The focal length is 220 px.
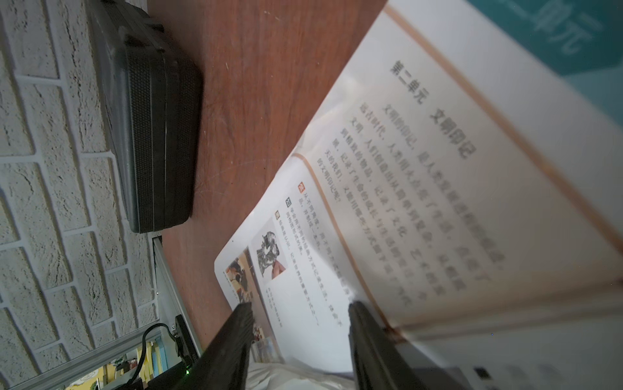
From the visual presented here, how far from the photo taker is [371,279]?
3.83 inches

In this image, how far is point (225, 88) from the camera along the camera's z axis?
6.90 inches

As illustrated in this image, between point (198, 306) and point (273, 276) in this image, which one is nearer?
point (273, 276)

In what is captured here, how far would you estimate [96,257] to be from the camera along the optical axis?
481mm

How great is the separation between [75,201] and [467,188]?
1.961 feet

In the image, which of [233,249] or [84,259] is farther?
[84,259]

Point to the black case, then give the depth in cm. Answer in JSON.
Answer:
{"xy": [158, 135], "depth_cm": 20.1}

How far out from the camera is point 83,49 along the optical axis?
1.133ft

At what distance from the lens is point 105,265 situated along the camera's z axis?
50.0cm

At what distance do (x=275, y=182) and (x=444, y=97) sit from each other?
9.7 cm

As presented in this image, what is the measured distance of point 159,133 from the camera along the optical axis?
20.1 cm

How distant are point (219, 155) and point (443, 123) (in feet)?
0.580

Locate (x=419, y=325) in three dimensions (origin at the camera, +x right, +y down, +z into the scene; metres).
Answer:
(0.045, 0.048, 0.085)

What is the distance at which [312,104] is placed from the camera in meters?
0.110

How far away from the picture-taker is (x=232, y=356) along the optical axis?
7.0cm

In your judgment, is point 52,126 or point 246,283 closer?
point 246,283

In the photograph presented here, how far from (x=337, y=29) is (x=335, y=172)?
57 mm

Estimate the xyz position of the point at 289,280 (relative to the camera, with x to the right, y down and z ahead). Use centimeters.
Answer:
(-0.9, 5.3, 14.2)
